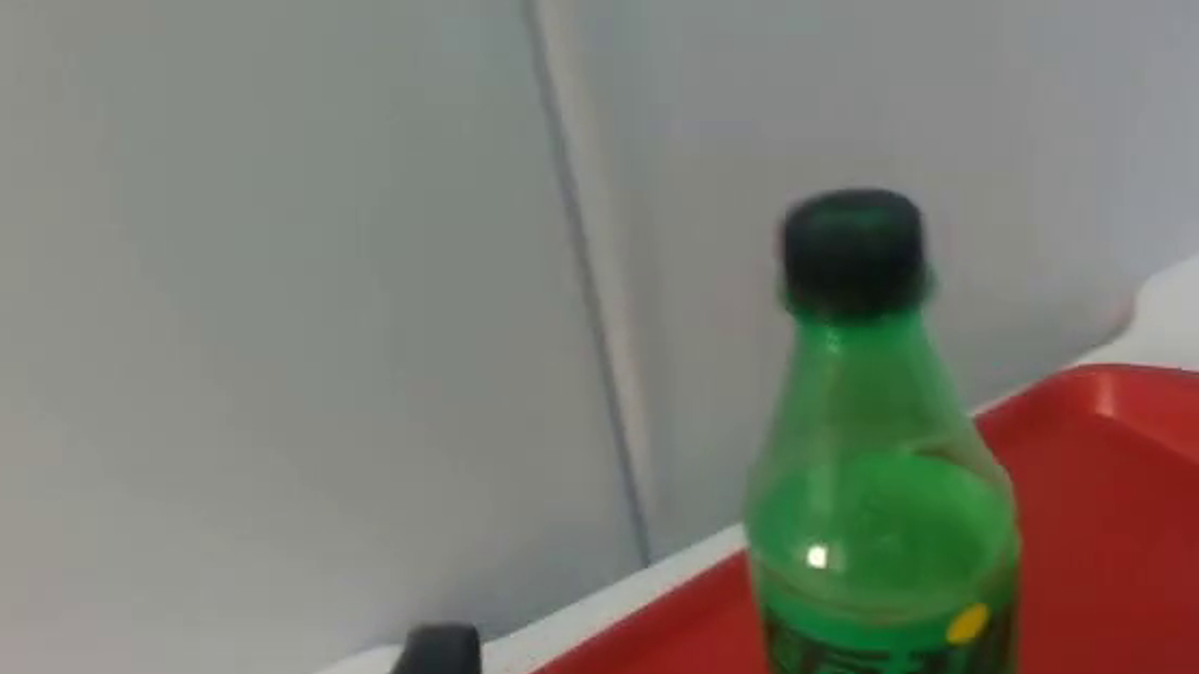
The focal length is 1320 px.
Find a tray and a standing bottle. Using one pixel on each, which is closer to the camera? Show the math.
Tray: at (1113, 520), depth ≈ 52.1 cm
Standing bottle: at (875, 520), depth ≈ 28.8 cm
Depths: 28.8 < 52.1
Closer to the camera: standing bottle
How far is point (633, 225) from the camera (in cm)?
50.8
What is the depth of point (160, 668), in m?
0.507
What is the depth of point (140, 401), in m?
0.453
